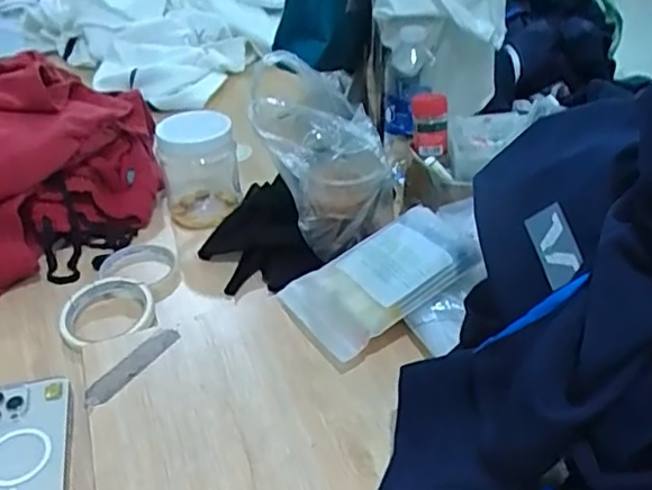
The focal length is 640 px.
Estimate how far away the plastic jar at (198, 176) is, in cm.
81.1
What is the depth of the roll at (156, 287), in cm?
73.9
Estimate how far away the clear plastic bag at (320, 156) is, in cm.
66.7
